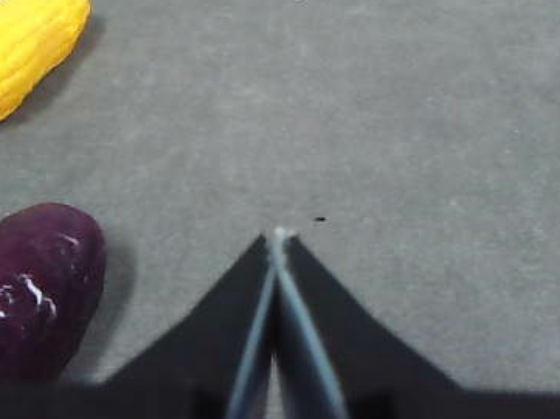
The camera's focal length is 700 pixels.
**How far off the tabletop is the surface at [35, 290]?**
41 mm.

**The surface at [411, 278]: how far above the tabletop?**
0 mm.

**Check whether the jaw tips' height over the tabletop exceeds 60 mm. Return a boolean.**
True.

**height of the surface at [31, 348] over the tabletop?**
34 mm.

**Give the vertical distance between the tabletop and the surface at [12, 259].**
43 mm.

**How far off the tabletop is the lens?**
212 mm.

